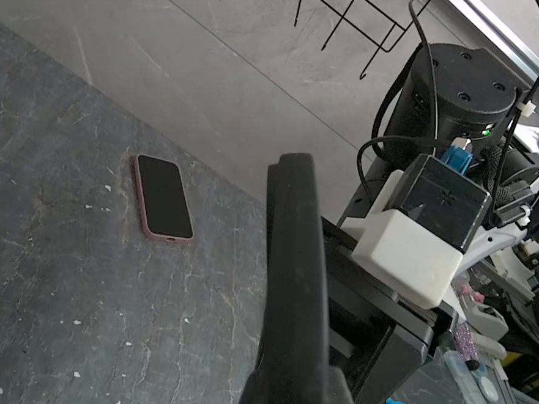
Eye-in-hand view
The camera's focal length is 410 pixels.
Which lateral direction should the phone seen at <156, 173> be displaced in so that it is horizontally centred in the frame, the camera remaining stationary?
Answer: Right
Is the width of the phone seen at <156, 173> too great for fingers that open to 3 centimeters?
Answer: Yes
